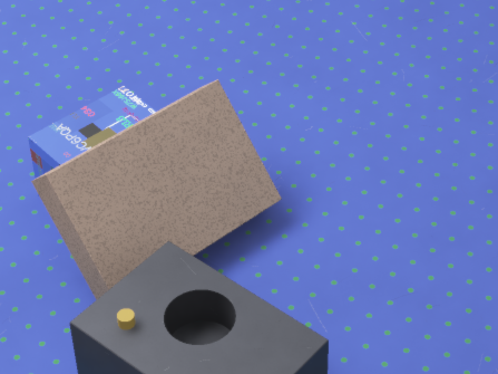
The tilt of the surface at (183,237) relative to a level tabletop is 46 deg.
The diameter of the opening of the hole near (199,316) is 4.0 centimetres.
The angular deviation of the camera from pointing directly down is 47 deg.
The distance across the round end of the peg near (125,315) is 0.9 centimetres.
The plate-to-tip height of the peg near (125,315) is 0.7 centimetres.
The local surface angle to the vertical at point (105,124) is 90 deg.
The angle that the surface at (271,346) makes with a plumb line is 90 deg.
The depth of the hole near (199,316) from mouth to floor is 2.6 centimetres.
